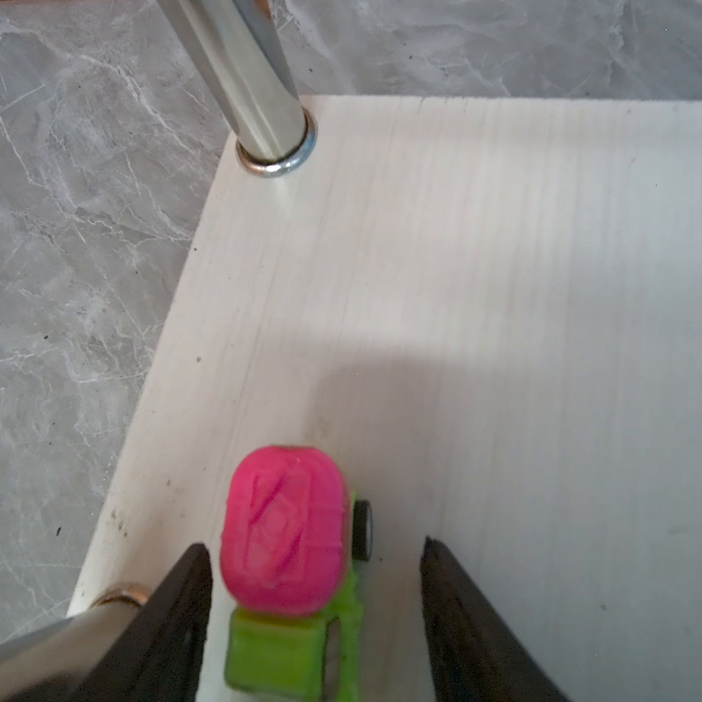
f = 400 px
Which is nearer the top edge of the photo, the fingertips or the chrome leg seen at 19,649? The fingertips are nearer the top of the photo than the chrome leg seen at 19,649.
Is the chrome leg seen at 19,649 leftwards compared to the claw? Yes.
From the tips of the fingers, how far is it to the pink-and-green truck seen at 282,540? Something like 26 millimeters.
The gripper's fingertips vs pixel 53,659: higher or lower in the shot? The gripper's fingertips are higher in the shot.
